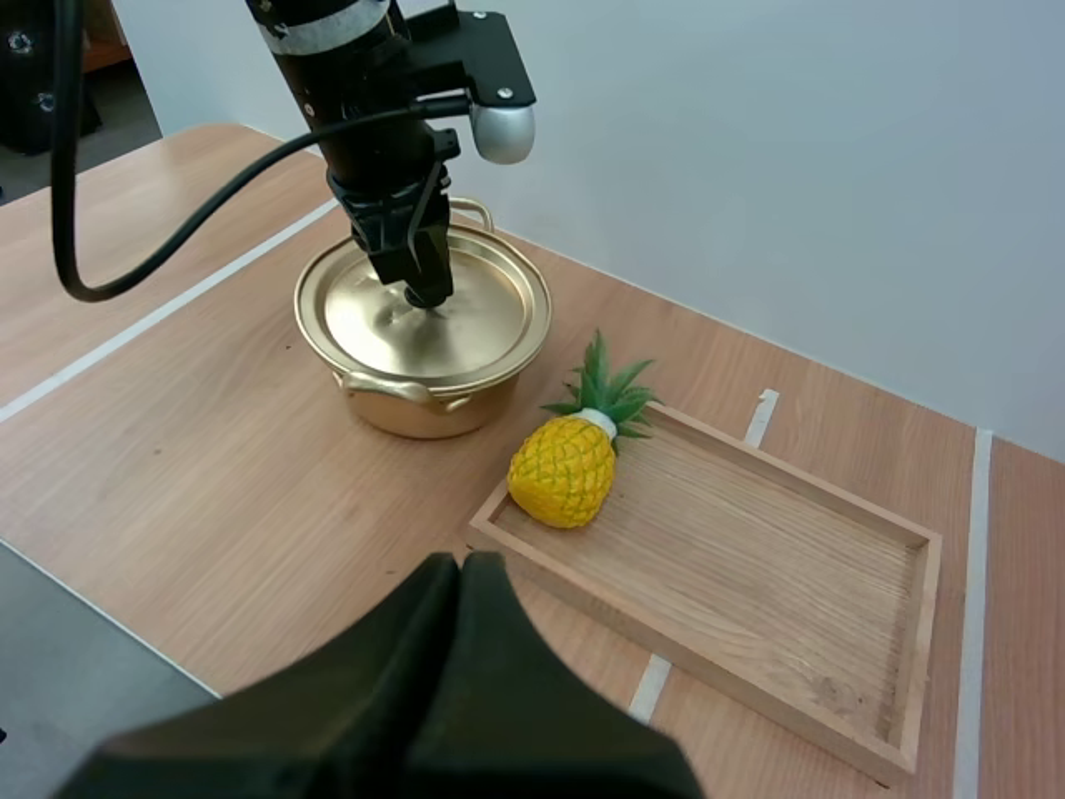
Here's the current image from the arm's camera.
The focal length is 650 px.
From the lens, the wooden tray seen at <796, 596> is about 39.0 centimetres away.
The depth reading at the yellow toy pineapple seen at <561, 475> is 36.5 centimetres.
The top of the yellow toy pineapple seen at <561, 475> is 6.6 centimetres above the table.
